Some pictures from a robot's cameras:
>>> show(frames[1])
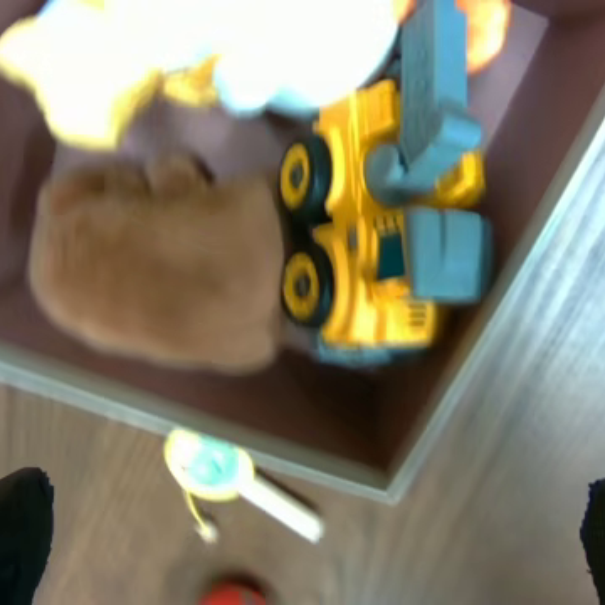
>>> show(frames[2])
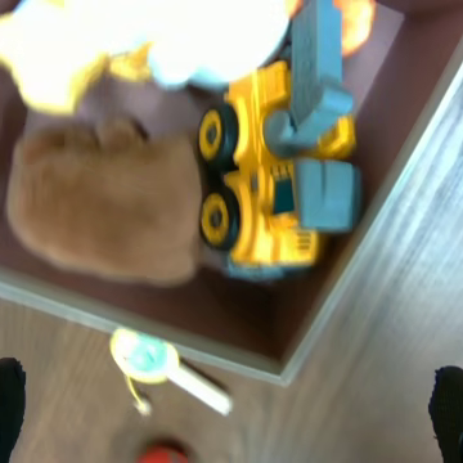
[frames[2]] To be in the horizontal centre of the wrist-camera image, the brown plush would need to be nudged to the right.
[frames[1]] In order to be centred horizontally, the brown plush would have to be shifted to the right.
